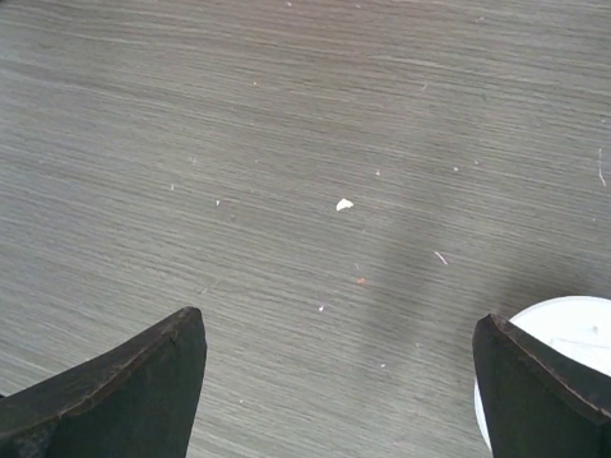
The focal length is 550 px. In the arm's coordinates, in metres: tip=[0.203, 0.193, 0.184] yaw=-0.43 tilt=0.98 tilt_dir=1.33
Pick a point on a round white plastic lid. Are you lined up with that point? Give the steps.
Round white plastic lid: at (591, 328)
Going straight down, the gripper lands at: (424, 313)
Gap right in the picture ≈ 0.080 m
Gap up in the picture ≈ -0.005 m
Picture right, in the arm's axes = (cos(yaw), sin(yaw)) = (cos(-0.43), sin(-0.43)) = (0.909, -0.417)
Picture up, in the arm's axes = (-sin(yaw), cos(yaw)) = (0.417, 0.909)
Move = gap right × picture right + gap up × picture up = 0.080 × (0.909, -0.417) + (-0.005) × (0.417, 0.909) = (0.071, -0.038) m
Goal = tip + move = (0.203, 0.193) + (0.071, -0.038) = (0.274, 0.155) m
Length of the move = √(0.071² + (-0.038)²) = 0.081 m
Lined up (within 0.02 m)? 0.081 ≥ 0.02, so no
